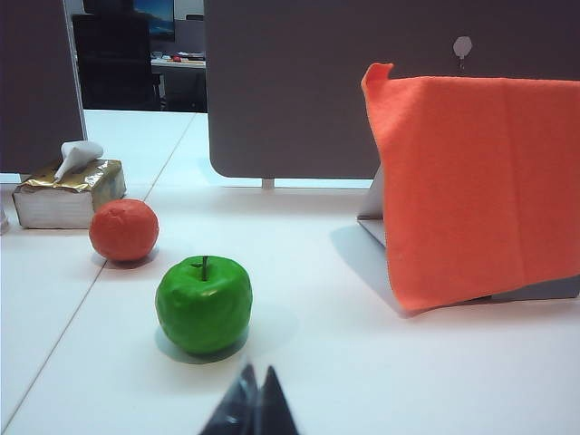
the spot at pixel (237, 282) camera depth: 33.9 cm
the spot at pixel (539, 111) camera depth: 42.6 cm
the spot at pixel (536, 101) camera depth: 42.5 cm
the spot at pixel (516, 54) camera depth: 68.6 cm
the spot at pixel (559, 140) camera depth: 43.2 cm
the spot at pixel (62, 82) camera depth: 62.3 cm
